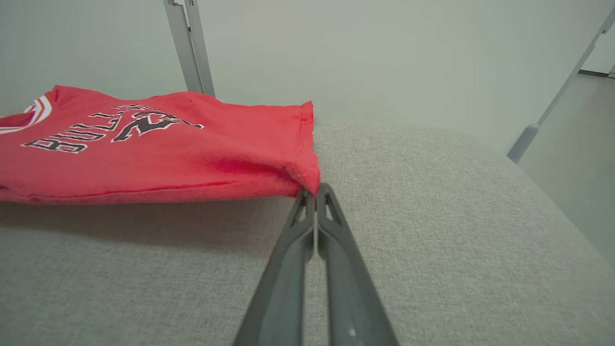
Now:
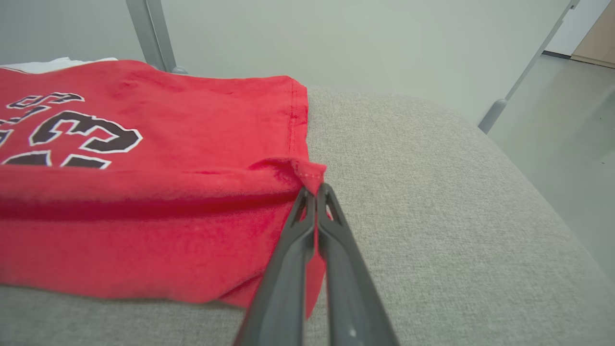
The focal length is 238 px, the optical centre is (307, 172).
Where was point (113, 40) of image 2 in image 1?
[161, 77]
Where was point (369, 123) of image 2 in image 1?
[397, 157]
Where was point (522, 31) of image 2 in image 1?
[551, 58]
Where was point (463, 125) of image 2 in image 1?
[492, 157]
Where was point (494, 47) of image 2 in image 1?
[522, 74]
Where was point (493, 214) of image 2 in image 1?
[525, 251]
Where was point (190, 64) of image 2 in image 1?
[227, 97]
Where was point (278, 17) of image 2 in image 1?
[308, 54]
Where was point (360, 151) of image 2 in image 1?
[390, 185]
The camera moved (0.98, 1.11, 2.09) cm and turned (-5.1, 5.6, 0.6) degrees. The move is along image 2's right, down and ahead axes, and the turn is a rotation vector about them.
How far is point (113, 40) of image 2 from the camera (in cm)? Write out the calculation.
In image 1: (161, 77)
Lens distortion: too large to triangulate
Depth ≈ 55.2 cm
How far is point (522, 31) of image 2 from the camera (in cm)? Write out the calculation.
In image 1: (551, 58)
Lens distortion: too large to triangulate
Depth ≈ 57.2 cm
